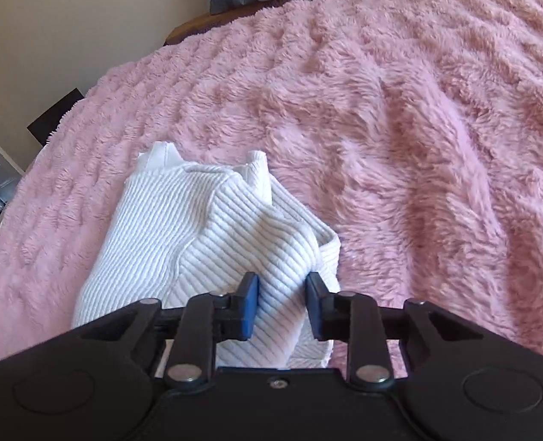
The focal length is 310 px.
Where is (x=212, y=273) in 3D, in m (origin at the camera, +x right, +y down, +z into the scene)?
(-0.031, 0.028, 0.164)

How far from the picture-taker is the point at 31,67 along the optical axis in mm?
1444

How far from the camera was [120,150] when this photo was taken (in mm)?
414

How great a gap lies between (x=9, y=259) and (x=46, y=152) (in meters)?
0.275

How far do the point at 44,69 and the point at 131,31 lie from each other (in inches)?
28.49

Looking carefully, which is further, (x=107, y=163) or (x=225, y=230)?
(x=107, y=163)

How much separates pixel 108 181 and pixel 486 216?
0.412 metres

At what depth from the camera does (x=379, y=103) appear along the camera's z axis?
0.825 ft

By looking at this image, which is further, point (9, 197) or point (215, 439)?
point (9, 197)

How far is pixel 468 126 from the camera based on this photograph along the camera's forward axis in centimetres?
20.8

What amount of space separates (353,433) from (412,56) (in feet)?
1.143

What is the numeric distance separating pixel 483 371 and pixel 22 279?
48.9 centimetres

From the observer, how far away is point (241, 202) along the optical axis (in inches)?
7.33

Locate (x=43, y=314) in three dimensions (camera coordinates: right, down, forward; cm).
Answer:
(-26.1, 11.1, 28.7)

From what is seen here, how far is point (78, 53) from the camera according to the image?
1420 millimetres

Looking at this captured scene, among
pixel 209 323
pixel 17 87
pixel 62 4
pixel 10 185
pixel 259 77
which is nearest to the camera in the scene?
pixel 209 323

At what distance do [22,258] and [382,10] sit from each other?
2.231 ft

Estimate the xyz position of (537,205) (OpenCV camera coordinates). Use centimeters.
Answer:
(16.9, -0.7, 15.1)

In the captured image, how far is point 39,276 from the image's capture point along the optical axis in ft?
1.053

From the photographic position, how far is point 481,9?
1.004 feet

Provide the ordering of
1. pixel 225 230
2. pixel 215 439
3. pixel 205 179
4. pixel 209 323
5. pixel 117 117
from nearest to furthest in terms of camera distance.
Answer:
pixel 215 439, pixel 209 323, pixel 225 230, pixel 205 179, pixel 117 117

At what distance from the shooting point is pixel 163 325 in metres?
0.084

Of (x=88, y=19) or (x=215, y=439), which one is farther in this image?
(x=88, y=19)
